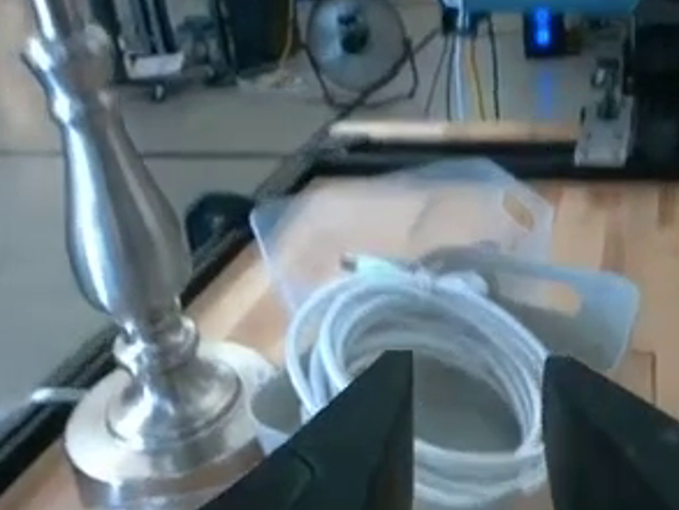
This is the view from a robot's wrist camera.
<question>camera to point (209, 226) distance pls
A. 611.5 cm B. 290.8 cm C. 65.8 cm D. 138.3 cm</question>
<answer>C. 65.8 cm</answer>
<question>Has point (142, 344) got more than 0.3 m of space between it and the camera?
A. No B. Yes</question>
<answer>B. Yes</answer>
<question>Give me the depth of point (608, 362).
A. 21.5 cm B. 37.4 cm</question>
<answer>B. 37.4 cm</answer>
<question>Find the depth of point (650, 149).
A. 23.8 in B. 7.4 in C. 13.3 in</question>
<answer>A. 23.8 in</answer>
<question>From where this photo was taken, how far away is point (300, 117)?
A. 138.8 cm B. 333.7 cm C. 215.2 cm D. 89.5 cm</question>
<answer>B. 333.7 cm</answer>
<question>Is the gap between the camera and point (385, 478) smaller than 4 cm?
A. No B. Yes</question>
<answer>A. No</answer>
